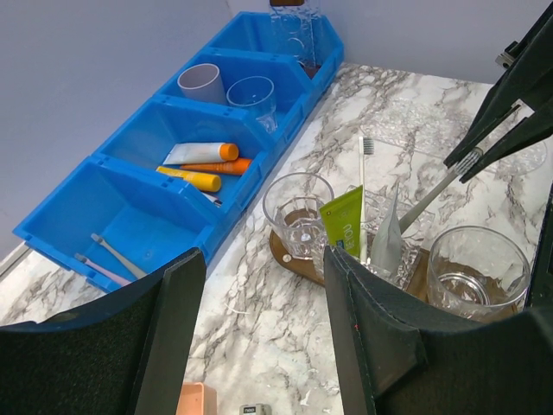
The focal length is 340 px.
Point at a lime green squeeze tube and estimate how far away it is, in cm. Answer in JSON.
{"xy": [340, 213], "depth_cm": 32.1}
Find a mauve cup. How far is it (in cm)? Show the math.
Location: (200, 84)
Edge pixels: (182, 92), (221, 82)
Size in pixels = sqrt((221 - 182)^2 + (92 - 82)^2) = 40 px
Physical size ≈ 7.0 cm
Depth = focal length * physical size / size in pixels = 340 * 7.0 / 40 = 59.5 cm
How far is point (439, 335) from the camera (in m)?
0.05
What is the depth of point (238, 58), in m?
0.62
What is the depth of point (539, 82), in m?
0.21
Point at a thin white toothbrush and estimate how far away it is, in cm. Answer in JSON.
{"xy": [365, 142], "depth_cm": 58.2}
